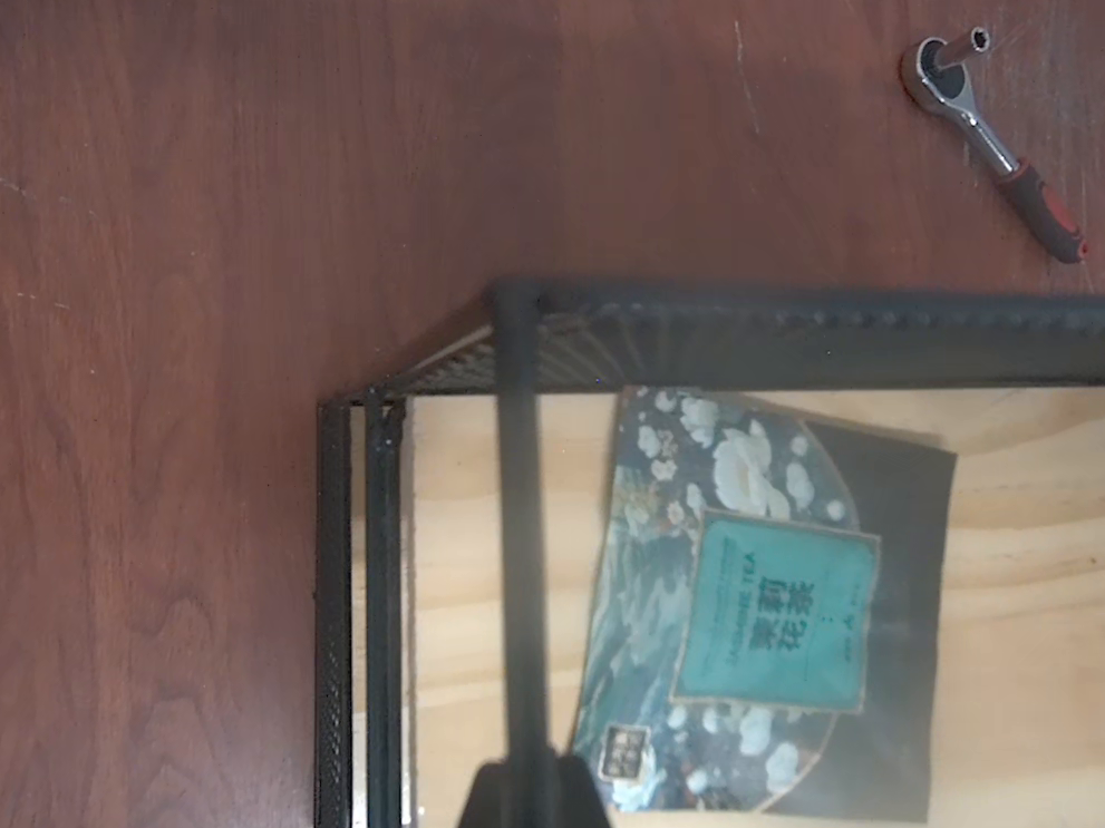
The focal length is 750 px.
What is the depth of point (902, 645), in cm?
17.9
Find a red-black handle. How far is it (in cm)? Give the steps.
Location: (1047, 217)
Edges: (1013, 173), (1080, 261)
Size in pixels = √((1080 − 1013)² + (261 − 173)²) = 111 px
Actual size ≈ 6.6 cm
Depth = focal length × actual size ÷ size in pixels = 750 × 6.6 ÷ 111 = 44.6 cm
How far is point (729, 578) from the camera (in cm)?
16.8
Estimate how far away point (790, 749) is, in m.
0.171
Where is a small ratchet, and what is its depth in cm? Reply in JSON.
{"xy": [936, 78], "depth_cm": 40.5}
